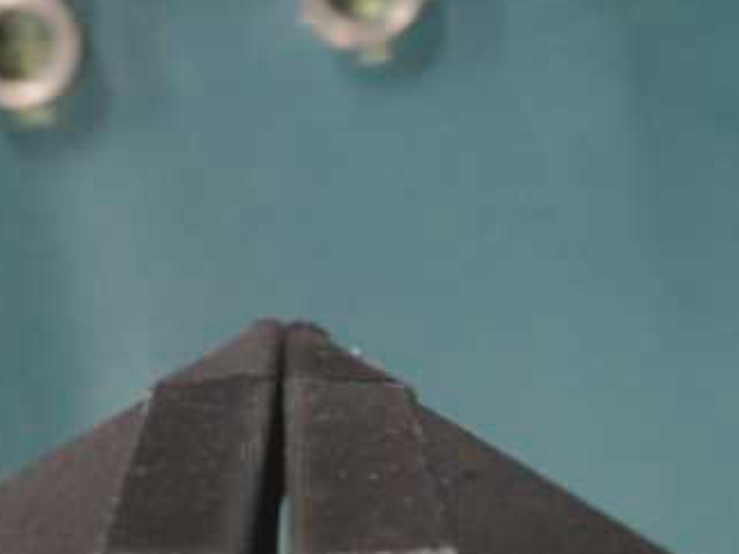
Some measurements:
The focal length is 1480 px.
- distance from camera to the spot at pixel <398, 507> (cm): 10.2
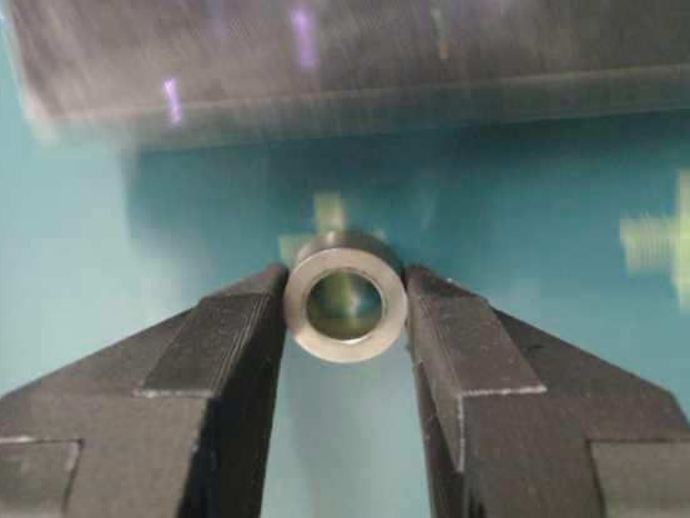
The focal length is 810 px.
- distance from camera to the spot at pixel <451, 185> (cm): 16.7
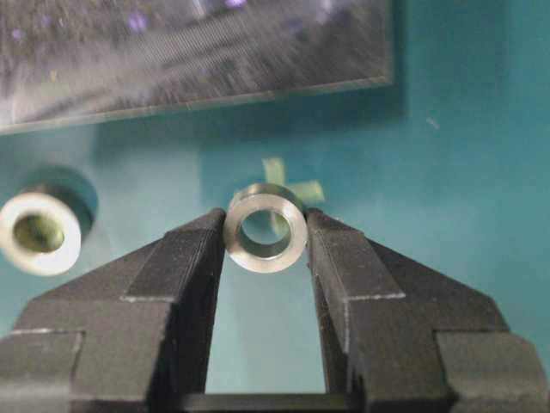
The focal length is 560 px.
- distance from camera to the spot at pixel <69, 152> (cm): 16.6
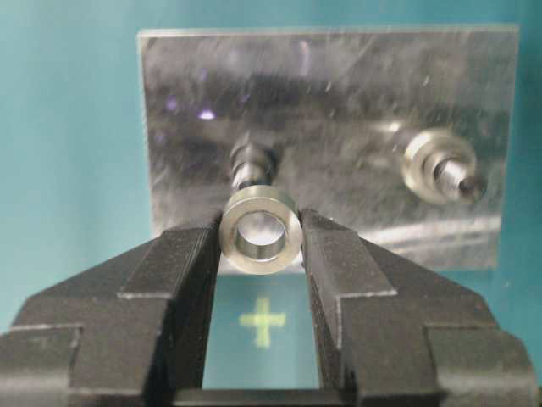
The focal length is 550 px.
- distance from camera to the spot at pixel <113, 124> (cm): 24.4
